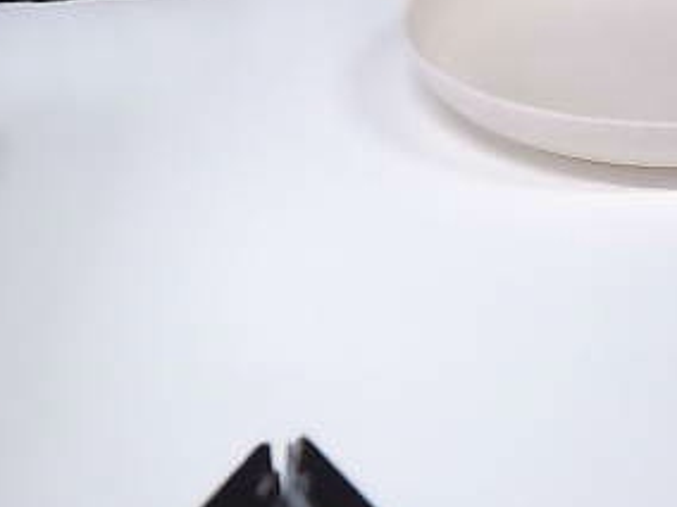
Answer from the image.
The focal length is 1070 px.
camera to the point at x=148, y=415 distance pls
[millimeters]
291 millimeters.
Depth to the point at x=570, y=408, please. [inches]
11.0 inches.
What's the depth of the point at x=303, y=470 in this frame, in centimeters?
12.0 centimeters.
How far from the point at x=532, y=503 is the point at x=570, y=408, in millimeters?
34 millimeters.
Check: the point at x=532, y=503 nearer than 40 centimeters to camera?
Yep.
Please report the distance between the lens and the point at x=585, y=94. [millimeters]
417 millimeters.
